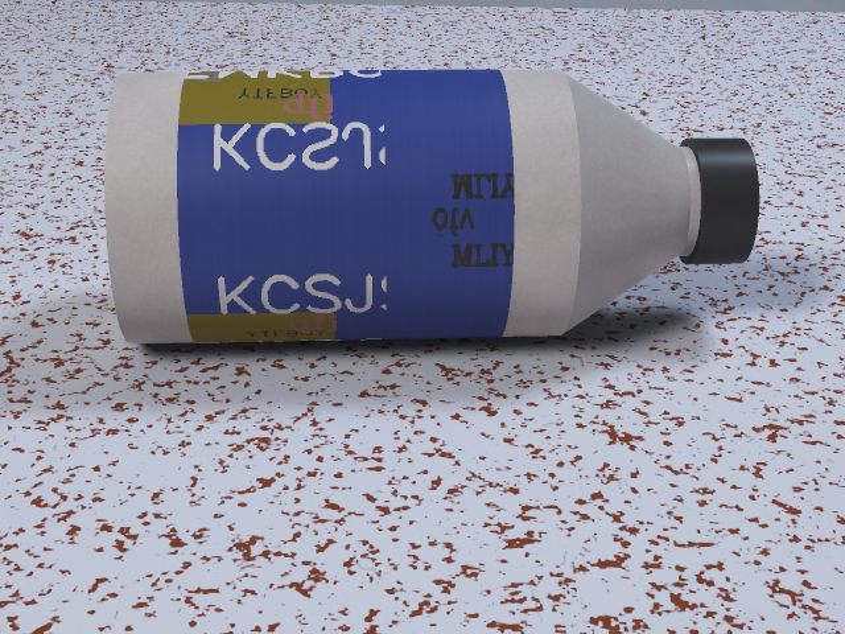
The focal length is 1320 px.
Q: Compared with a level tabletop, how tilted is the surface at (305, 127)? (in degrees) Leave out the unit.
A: 37
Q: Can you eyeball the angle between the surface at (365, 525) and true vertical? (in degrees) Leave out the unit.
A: 90
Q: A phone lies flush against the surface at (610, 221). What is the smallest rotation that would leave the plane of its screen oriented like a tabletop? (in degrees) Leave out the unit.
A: 80
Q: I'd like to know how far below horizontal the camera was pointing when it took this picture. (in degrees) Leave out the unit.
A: 24
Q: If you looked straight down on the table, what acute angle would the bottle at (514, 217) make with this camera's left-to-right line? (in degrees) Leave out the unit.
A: 4
